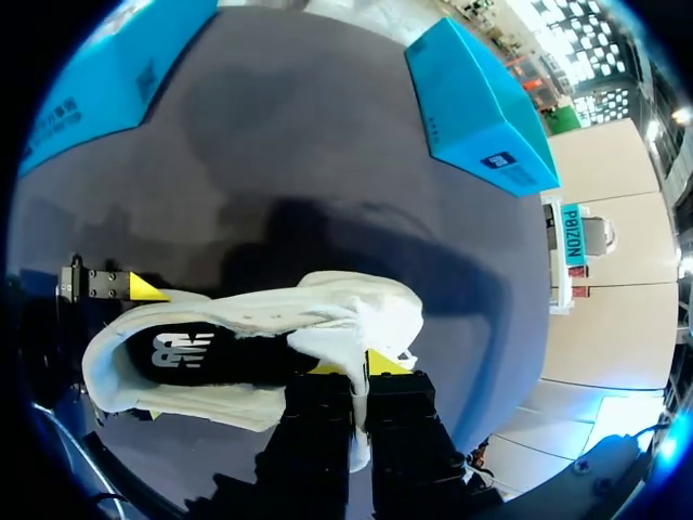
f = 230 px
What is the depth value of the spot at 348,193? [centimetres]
Approx. 24.7 cm.
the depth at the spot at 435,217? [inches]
Approx. 12.4 in.
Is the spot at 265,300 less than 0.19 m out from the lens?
Yes.
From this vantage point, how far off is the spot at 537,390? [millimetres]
Approx. 1333 mm.
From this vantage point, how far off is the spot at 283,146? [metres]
Approx. 0.210 m.
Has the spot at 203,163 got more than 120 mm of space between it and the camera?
Yes.
